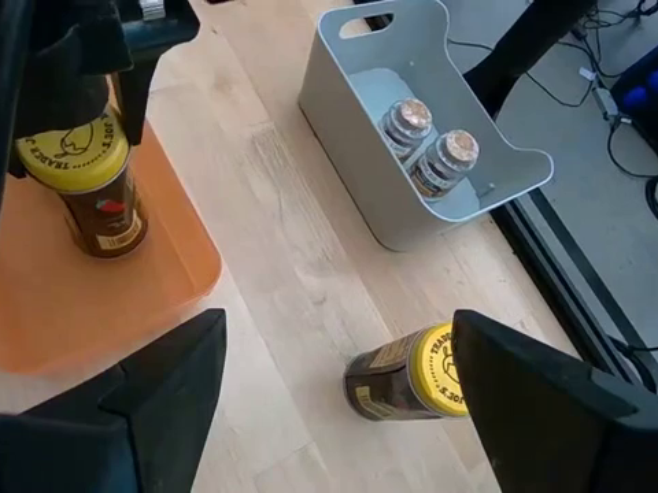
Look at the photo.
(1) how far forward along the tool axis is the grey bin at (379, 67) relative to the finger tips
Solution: Around 0.383 m to go.
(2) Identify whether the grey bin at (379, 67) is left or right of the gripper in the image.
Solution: Confirmed: right.
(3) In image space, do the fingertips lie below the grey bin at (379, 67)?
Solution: Yes.
